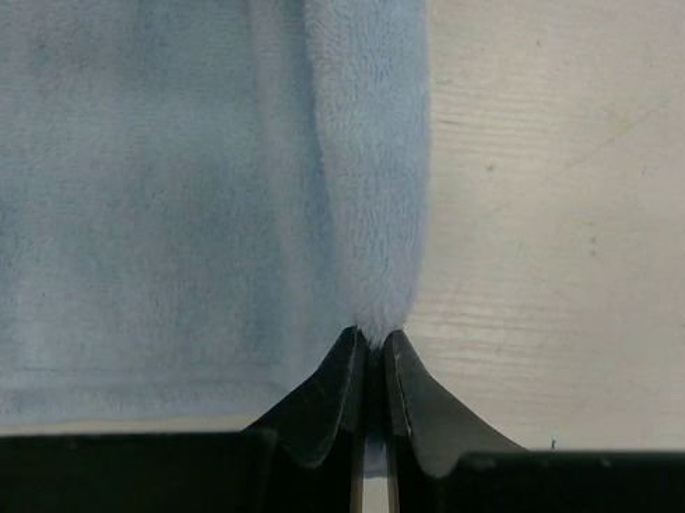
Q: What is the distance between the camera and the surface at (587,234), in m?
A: 0.19m
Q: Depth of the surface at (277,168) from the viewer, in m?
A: 0.18m
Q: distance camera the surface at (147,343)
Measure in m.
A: 0.19m
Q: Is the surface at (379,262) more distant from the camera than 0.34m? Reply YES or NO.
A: NO
